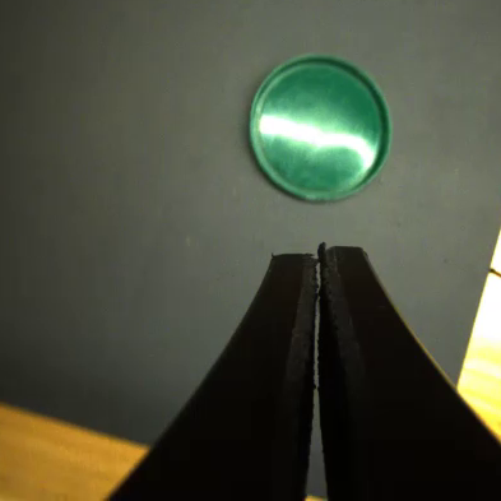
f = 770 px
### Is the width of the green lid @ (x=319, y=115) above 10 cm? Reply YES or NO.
NO.

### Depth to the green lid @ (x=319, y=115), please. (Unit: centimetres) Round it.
39 cm.

